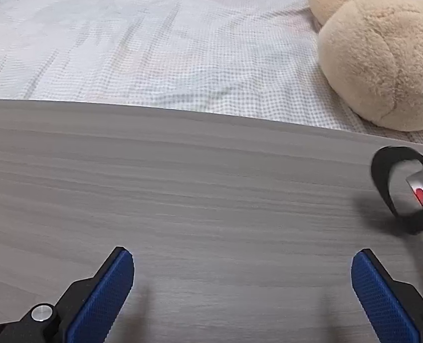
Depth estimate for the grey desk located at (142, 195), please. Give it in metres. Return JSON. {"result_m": 0.183}
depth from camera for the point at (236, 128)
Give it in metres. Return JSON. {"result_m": 0.222}
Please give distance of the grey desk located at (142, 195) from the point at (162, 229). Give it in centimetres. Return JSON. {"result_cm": 2.6}
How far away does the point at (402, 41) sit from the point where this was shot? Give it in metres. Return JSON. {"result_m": 0.255}
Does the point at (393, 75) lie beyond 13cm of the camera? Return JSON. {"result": true}
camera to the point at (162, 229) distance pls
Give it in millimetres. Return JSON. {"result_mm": 171}
